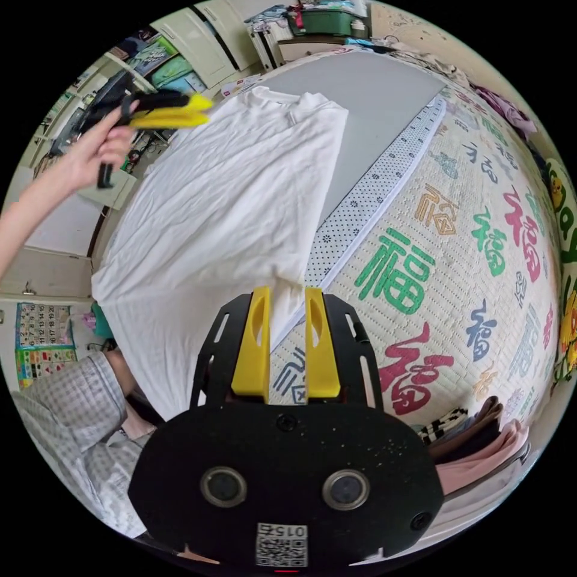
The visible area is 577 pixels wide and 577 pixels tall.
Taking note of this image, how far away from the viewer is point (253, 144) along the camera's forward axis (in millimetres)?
206
